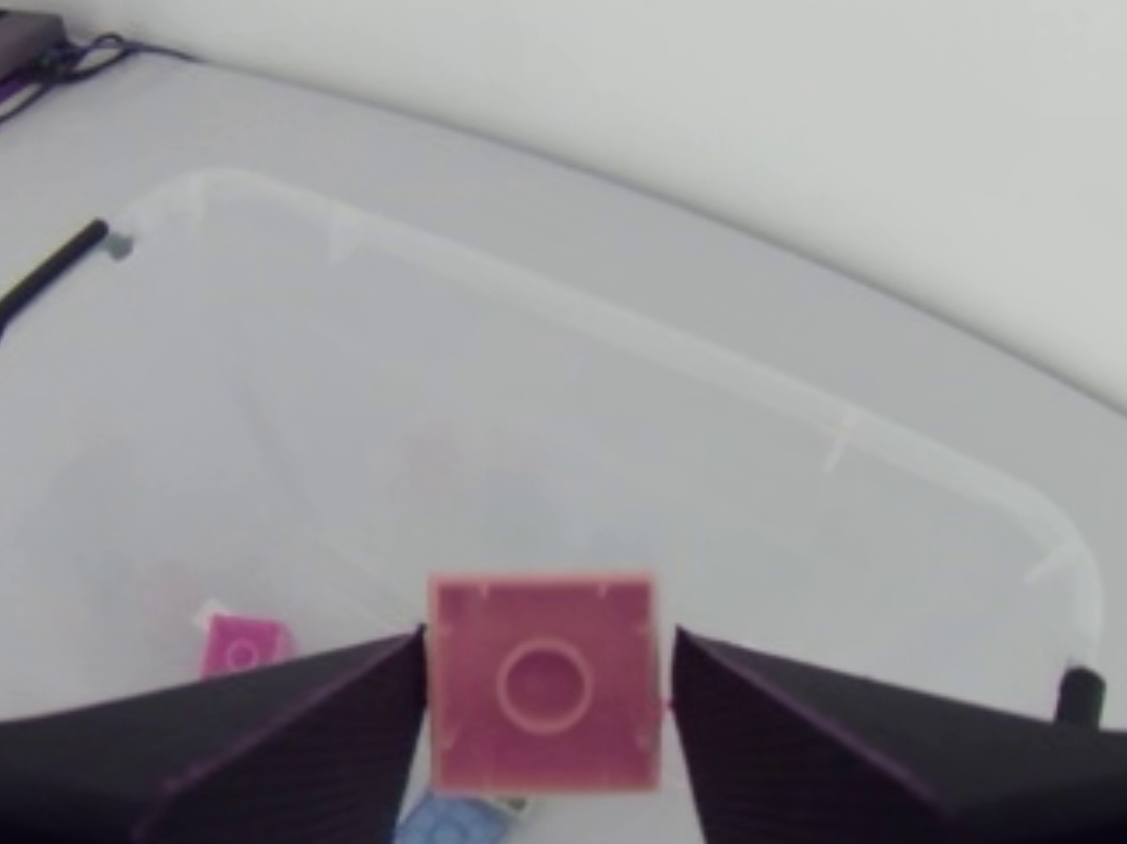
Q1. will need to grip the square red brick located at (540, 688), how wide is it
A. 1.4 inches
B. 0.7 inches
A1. A.

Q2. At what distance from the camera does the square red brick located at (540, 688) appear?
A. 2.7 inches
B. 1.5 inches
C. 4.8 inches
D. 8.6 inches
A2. C.

